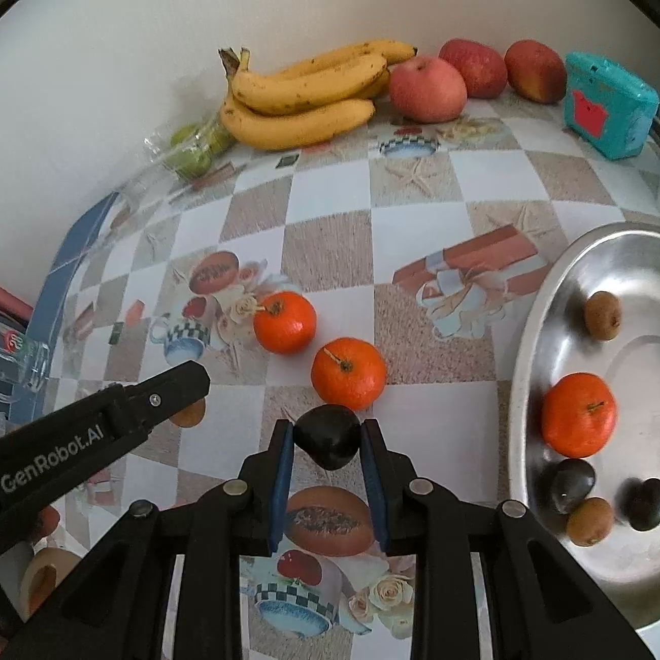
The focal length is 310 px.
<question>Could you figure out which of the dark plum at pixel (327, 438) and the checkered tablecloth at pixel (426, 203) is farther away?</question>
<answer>Of the dark plum at pixel (327, 438) and the checkered tablecloth at pixel (426, 203), the more remote from the camera is the checkered tablecloth.</answer>
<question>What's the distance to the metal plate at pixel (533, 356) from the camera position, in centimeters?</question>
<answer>The metal plate at pixel (533, 356) lies at roughly 11.0 cm from the camera.</answer>
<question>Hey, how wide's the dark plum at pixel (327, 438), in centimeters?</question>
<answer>The dark plum at pixel (327, 438) has a width of 2.6 cm.</answer>
